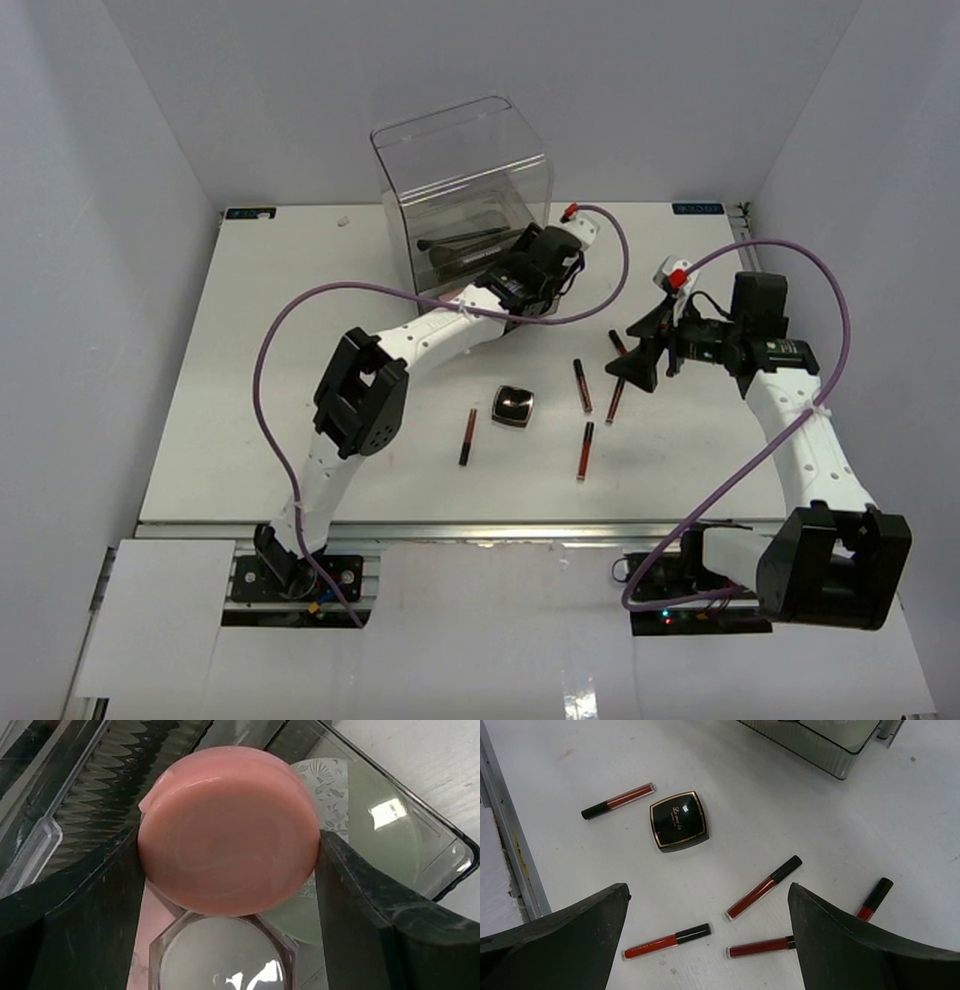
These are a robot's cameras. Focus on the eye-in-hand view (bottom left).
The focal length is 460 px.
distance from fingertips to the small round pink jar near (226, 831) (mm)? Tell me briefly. 18 millimetres from the fingertips.
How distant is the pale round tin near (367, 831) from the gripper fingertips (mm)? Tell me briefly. Roughly 59 millimetres.
